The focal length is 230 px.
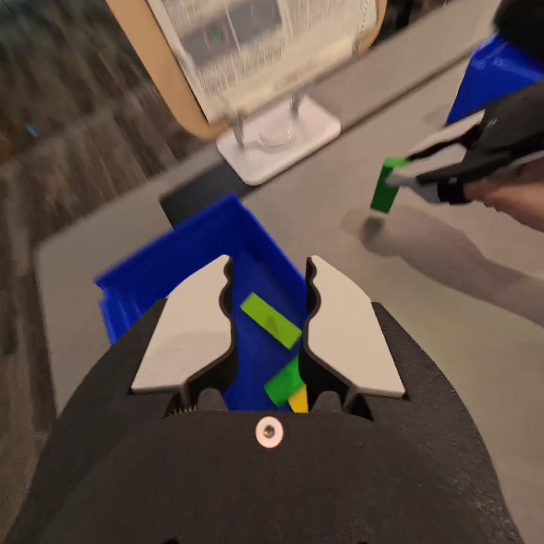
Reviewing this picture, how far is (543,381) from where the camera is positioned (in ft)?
0.838

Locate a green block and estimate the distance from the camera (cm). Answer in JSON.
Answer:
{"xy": [284, 382], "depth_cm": 27.1}

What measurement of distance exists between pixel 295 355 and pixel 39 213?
2.268 m

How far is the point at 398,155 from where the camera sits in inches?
16.00

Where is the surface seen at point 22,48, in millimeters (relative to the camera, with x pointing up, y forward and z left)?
(3132, 3192, 3493)

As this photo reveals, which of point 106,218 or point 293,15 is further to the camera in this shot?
point 106,218

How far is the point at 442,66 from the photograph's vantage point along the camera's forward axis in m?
0.472

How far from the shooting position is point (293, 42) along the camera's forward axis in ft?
0.975

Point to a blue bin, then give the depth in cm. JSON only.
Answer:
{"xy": [190, 264], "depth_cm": 35.8}

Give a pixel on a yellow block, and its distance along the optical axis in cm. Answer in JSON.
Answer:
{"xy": [299, 401], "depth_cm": 26.3}

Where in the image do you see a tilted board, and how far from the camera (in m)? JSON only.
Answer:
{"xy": [249, 59], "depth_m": 0.289}

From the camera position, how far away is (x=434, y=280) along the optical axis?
31.5 centimetres

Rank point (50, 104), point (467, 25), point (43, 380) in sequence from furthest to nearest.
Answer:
point (50, 104) > point (43, 380) > point (467, 25)

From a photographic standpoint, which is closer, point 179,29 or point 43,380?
point 179,29

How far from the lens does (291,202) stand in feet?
1.337

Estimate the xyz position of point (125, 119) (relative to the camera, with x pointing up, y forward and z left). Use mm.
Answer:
(1301, 1953, 1252)

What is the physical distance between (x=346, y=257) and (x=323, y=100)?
0.382 m

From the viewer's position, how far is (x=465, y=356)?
10.91 inches

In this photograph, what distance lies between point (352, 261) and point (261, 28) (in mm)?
318

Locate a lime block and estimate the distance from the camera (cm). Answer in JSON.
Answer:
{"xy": [270, 320], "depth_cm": 31.7}

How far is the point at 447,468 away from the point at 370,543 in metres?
0.024

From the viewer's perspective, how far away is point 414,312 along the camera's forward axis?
0.305 metres
